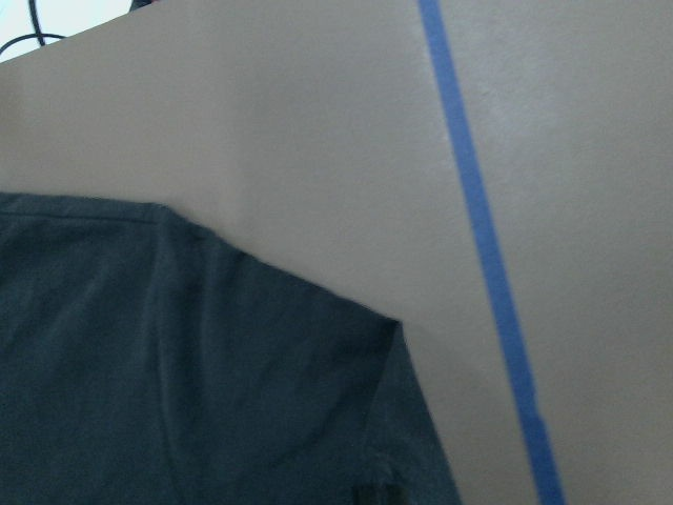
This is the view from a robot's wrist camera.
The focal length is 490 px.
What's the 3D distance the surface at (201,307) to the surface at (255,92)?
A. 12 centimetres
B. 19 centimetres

A

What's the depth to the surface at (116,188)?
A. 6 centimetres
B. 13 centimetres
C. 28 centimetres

C

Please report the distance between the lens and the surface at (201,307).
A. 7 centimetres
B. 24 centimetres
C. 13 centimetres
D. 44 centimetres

B

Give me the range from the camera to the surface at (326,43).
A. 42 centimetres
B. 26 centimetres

B

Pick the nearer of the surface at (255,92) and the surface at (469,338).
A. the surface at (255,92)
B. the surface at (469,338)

B

